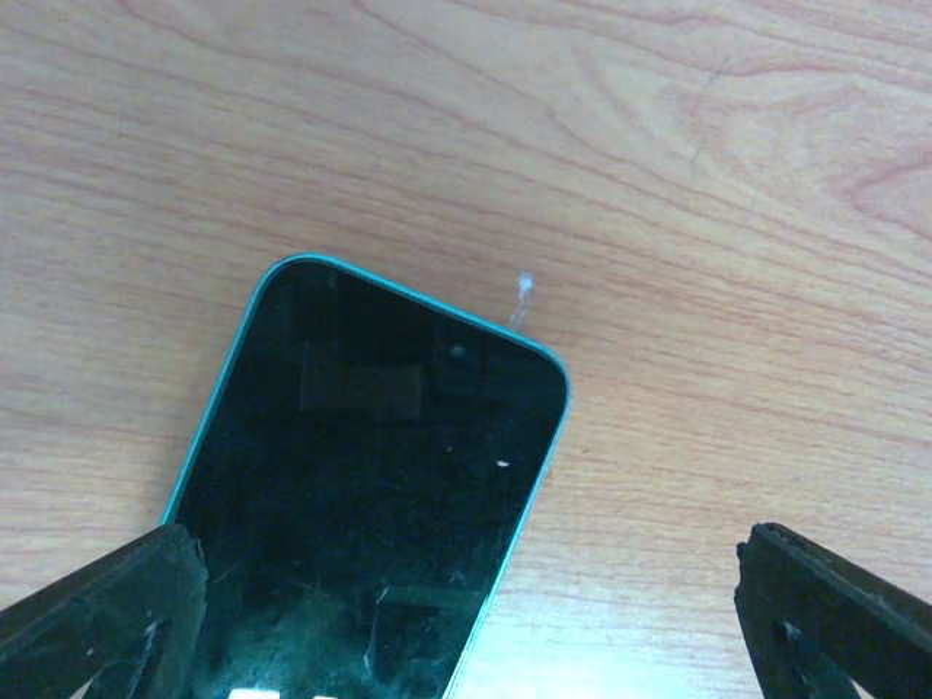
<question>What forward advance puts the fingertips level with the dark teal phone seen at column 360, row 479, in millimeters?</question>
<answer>Around 26 mm</answer>
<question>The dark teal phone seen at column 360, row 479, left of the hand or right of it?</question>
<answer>Left</answer>
